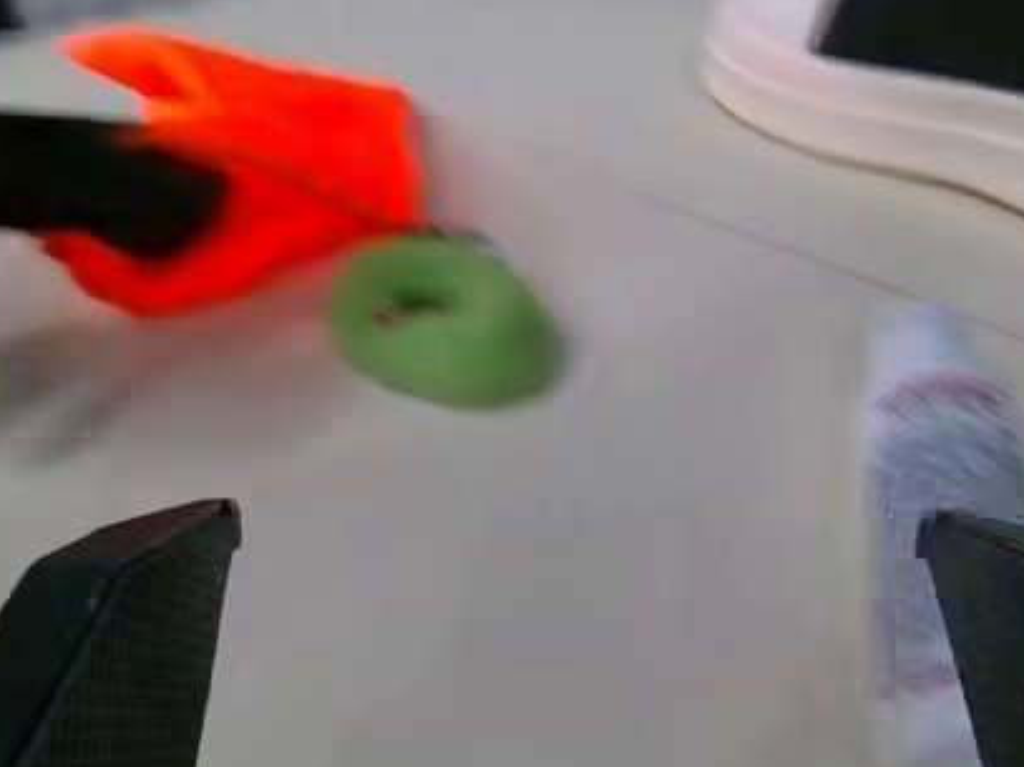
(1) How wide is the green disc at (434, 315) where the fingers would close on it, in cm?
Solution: 6.4
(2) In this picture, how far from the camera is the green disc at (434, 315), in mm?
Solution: 280
